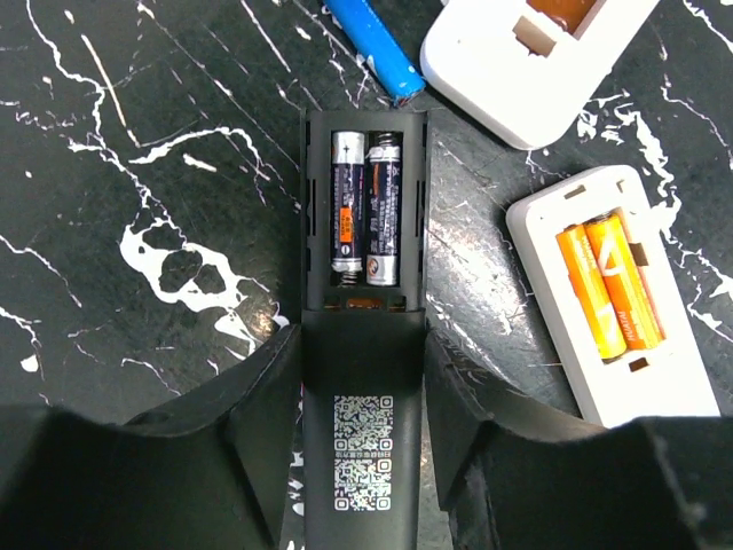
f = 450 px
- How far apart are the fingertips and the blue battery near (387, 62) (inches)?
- 3.4 inches
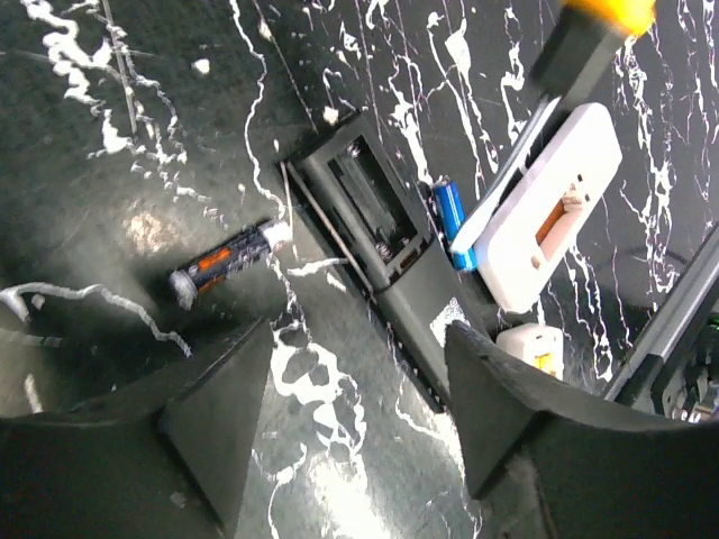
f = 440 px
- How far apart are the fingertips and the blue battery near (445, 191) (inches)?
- 3.2 inches
